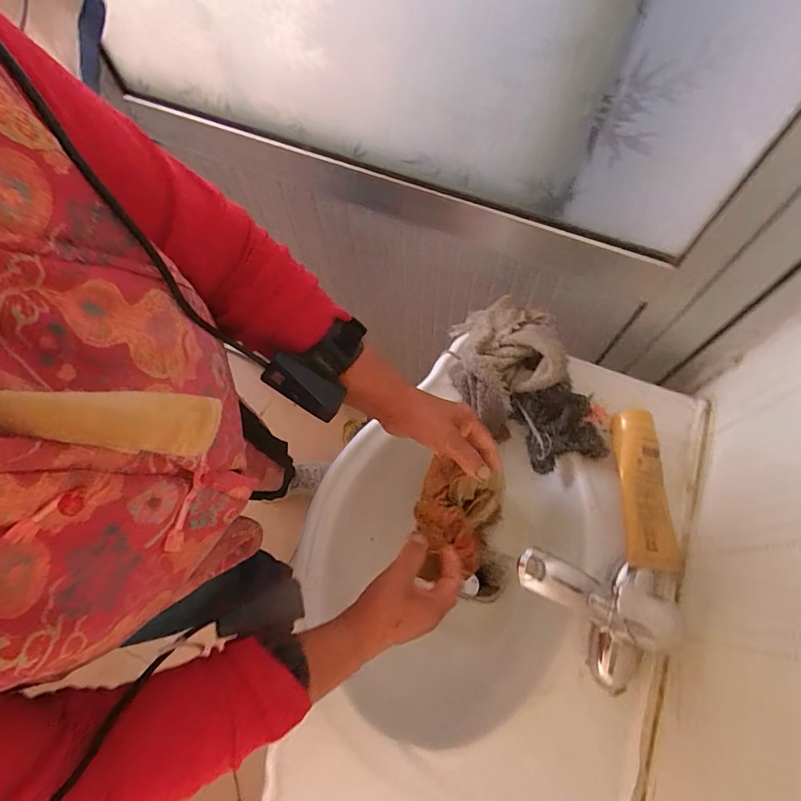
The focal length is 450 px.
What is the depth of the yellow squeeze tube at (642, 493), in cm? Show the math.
Edge pixels: (635, 410), (656, 573)
Physical span: about 18.9 cm
Span in the image = sqrt((656 - 635)^2 + (573 - 410)^2) = 164 px
Depth = focal length * physical span / span in the image = 450 * 18.9 / 164 = 51.9 cm
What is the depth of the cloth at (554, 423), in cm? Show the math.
Edge pixels: (526, 392), (548, 473)
Physical span: about 10.6 cm
Span in the image = sqrt((548 - 526)^2 + (473 - 392)^2) = 84 px
Depth = focal length * physical span / span in the image = 450 * 10.6 / 84 = 56.8 cm
